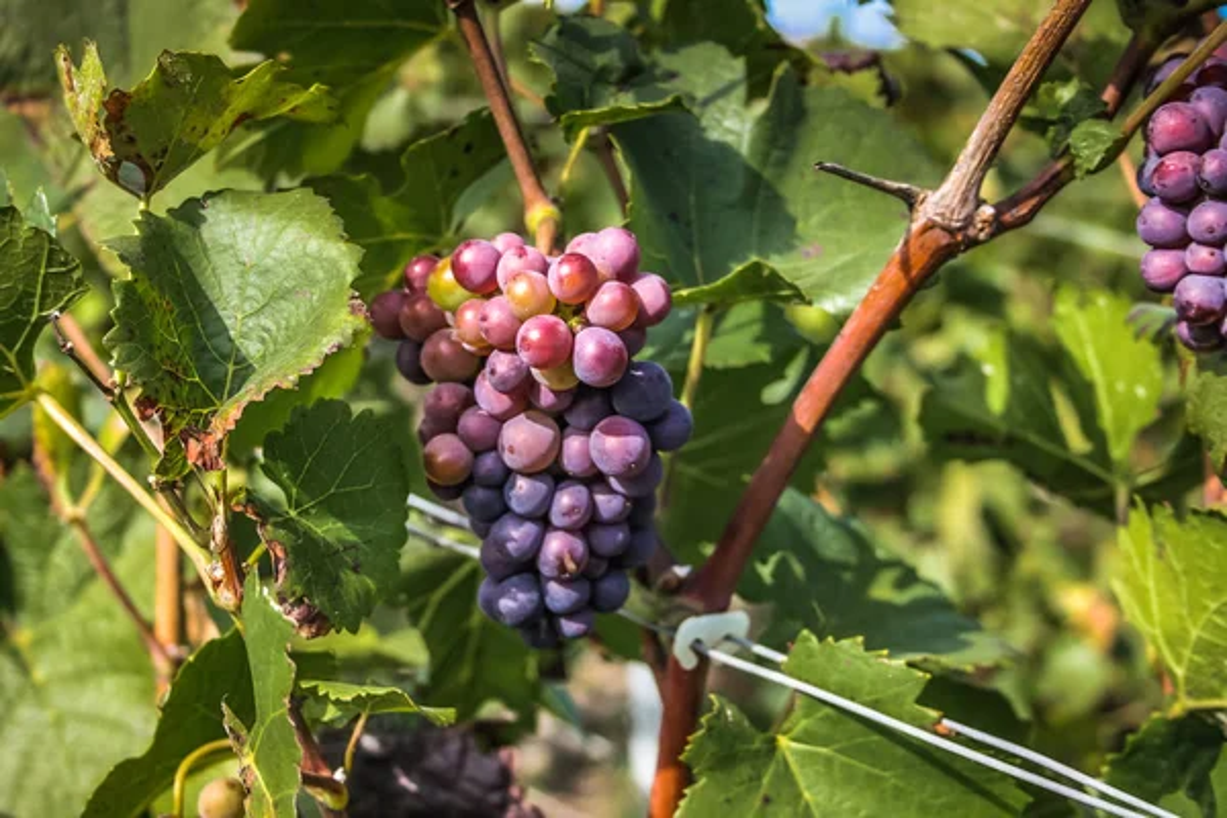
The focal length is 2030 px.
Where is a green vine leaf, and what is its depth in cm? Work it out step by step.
Pixel: (230, 307)
Opposite edges: (144, 401), (326, 203)
Apparent size = sqrt((326 - 144)^2 + (401 - 203)^2) = 269 px
Physical size ≈ 8.8 cm
Depth = focal length * physical size / apparent size = 2030 * 8.8 / 269 = 66.4 cm
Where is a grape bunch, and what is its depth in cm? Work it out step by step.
Pixel: (542, 416)
Opposite edges: (510, 236), (579, 637)
Apparent size = sqrt((579 - 510)^2 + (637 - 236)^2) = 407 px
Physical size ≈ 13.7 cm
Depth = focal length * physical size / apparent size = 2030 * 13.7 / 407 = 68.3 cm
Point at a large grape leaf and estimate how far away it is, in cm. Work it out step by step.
Pixel: (751, 172)
Opposite edges: (538, 54), (898, 238)
Apparent size = sqrt((898 - 538)^2 + (238 - 54)^2) = 404 px
Physical size ≈ 15.9 cm
Depth = focal length * physical size / apparent size = 2030 * 15.9 / 404 = 79.9 cm
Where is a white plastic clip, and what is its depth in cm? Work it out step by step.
Pixel: (706, 634)
Opposite edges: (673, 651), (747, 614)
Apparent size = sqrt((747 - 673)^2 + (651 - 614)^2) = 83 px
Physical size ≈ 3.0 cm
Depth = focal length * physical size / apparent size = 2030 * 3.0 / 83 = 73.4 cm
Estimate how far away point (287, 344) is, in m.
0.664
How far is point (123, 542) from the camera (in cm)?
95.7
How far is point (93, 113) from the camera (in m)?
0.652
